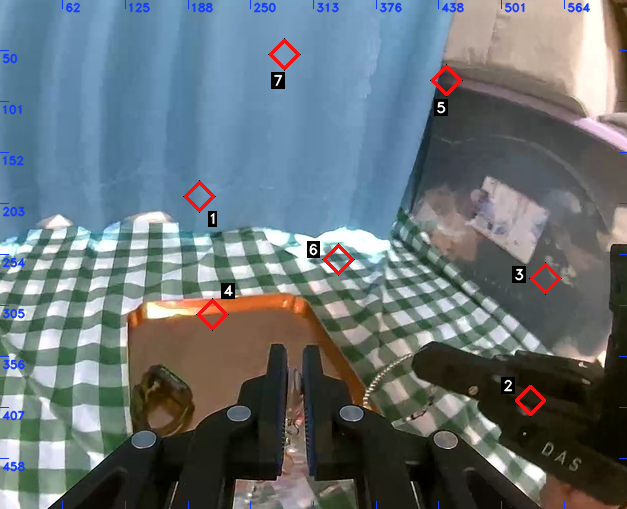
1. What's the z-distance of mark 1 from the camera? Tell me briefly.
48.9cm, roughly.
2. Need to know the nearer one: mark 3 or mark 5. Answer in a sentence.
The nearer one is mark 3.
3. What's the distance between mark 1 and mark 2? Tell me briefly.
Just about 51.3cm.
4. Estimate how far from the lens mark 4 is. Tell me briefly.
About 39.1cm from the camera.
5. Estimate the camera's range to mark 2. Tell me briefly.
Looks like 9.7cm.
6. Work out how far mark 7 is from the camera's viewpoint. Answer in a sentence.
The camera is 41.1cm from mark 7.
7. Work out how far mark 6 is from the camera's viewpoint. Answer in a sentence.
That's 60.7cm.
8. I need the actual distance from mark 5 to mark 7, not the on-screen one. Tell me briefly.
Just about 37.7cm.
